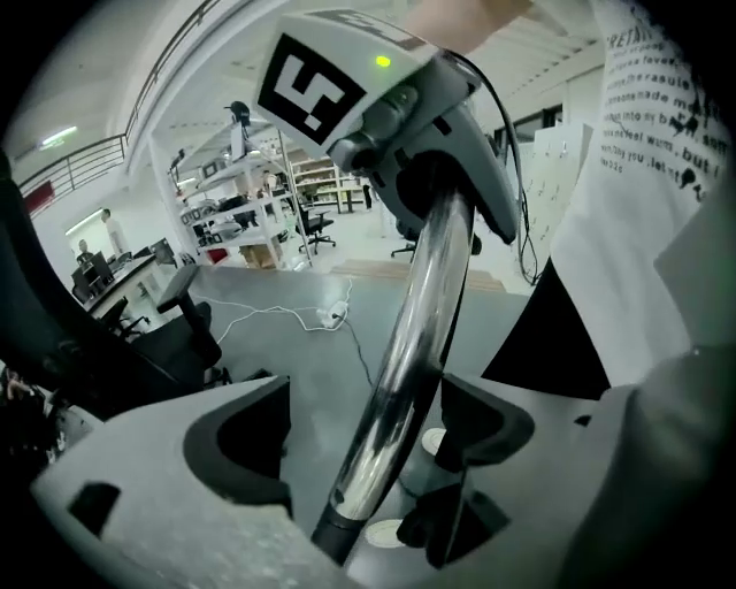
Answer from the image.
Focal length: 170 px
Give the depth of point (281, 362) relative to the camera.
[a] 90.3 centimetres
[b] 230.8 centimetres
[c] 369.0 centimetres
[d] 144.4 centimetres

a

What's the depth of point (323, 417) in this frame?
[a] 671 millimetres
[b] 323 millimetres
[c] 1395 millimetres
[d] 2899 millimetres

a

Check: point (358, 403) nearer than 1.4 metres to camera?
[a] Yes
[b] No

a

